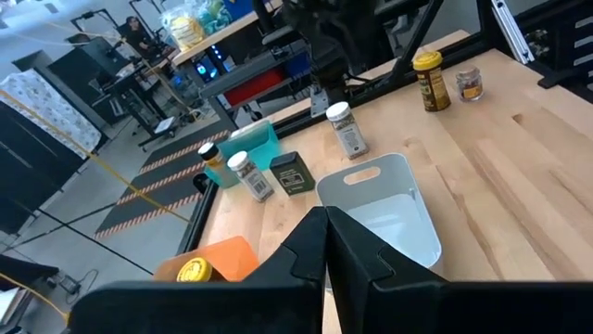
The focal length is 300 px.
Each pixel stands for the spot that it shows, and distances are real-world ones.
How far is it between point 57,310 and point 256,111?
7.637ft

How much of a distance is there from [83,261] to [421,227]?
3.239 meters

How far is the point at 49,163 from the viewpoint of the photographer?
14.382 feet

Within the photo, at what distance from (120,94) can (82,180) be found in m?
2.051

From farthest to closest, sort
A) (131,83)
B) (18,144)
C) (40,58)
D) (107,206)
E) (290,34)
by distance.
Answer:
(40,58)
(18,144)
(131,83)
(107,206)
(290,34)

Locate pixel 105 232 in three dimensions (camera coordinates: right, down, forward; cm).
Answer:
(-191.4, 61.7, 294.3)

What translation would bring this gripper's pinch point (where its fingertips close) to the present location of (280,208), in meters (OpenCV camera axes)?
(-0.047, 0.057, 0.488)

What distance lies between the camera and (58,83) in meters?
4.704

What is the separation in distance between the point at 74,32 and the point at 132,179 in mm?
2529

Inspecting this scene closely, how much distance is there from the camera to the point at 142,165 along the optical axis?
3.942 m

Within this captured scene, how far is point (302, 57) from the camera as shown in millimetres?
2335

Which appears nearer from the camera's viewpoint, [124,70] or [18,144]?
[124,70]

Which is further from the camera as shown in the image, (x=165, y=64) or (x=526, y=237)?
(x=165, y=64)

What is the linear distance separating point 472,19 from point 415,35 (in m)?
0.281

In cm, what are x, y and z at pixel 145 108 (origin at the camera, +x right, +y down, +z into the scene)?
(-220.4, -88.4, 427.8)

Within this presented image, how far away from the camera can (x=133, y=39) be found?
3621 mm

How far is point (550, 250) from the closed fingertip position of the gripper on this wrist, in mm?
343

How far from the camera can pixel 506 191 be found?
0.396 m

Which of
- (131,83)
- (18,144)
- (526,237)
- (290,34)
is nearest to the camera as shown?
(526,237)

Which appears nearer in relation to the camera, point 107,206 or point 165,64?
point 107,206

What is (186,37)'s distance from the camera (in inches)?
85.97

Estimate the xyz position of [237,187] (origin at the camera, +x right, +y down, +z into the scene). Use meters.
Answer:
(-0.149, 0.044, 0.734)

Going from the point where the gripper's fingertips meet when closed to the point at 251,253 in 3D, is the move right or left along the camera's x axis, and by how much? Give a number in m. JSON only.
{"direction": "left", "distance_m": 0.086}

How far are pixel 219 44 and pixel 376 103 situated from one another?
2146 mm

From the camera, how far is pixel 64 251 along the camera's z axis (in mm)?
3079

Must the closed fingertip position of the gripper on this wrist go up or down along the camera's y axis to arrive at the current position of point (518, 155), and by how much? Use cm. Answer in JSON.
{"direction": "up", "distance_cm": 4.0}

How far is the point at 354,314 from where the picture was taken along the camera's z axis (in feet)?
0.248
